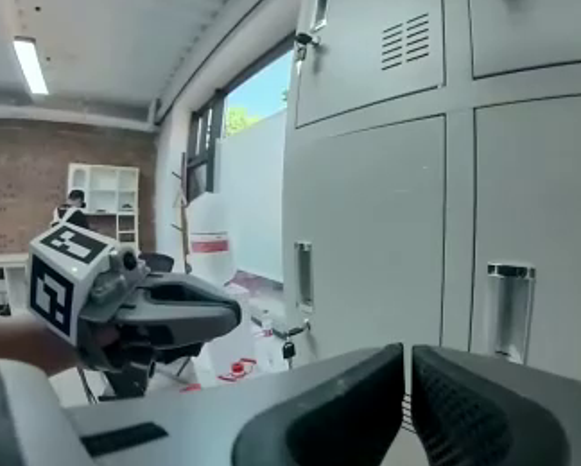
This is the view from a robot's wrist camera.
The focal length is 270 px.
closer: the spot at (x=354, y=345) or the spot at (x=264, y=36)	The spot at (x=354, y=345).
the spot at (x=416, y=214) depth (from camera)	0.26 meters.
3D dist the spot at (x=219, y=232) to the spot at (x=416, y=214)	1.47 meters.
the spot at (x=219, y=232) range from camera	1.63 meters.
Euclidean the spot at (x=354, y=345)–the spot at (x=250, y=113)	2.69 meters.
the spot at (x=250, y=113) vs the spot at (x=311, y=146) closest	The spot at (x=311, y=146).
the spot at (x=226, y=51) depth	2.31 meters.
